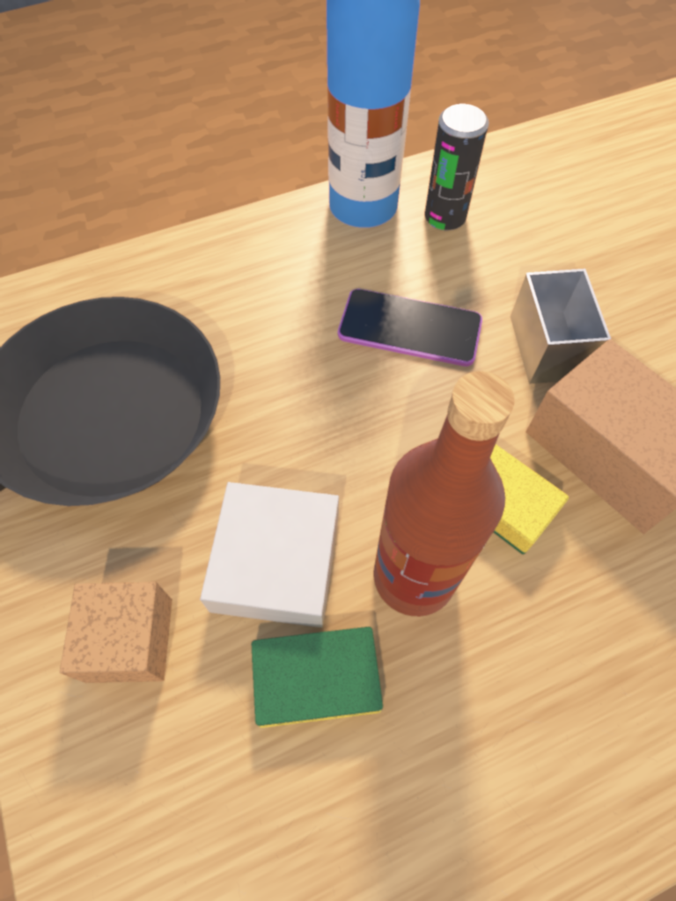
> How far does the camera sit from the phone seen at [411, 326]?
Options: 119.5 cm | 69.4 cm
69.4 cm
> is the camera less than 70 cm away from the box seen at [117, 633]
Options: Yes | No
Yes
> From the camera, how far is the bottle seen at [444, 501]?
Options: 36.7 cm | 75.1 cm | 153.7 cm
36.7 cm
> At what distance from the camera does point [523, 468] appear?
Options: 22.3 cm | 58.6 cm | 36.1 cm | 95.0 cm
58.6 cm
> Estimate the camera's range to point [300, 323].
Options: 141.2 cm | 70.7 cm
70.7 cm
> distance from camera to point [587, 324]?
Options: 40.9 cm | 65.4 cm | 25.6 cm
65.4 cm
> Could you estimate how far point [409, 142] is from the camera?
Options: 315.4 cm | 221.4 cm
221.4 cm
